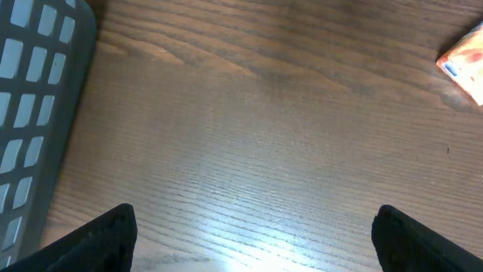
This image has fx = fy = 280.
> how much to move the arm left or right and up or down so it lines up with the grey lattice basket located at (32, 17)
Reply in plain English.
The horizontal and vertical correction to target the grey lattice basket is 15.5 centimeters to the left and 5.0 centimeters up.
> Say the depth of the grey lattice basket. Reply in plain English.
Relative to the camera, the grey lattice basket sits at a depth of 19.8 centimeters.
